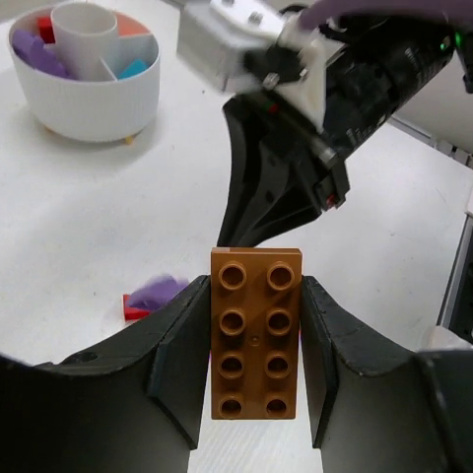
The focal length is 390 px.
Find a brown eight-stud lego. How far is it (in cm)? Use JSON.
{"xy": [255, 334], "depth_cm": 13.6}
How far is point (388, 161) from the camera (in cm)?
57.0
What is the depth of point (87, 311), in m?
0.340
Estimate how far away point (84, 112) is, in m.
0.396
